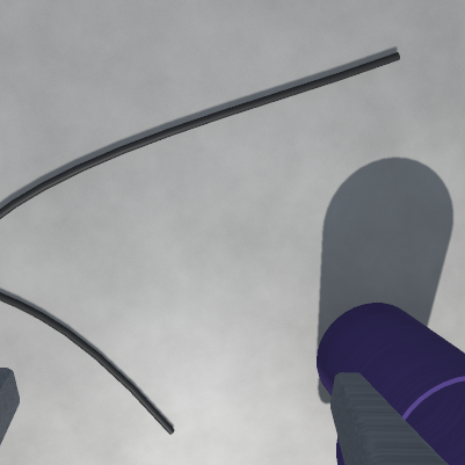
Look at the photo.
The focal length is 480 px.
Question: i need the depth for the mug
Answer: Approx. 27.7 centimetres

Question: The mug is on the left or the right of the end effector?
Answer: Right

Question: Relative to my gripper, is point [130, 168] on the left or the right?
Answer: Left

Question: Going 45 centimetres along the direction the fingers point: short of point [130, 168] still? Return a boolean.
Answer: False

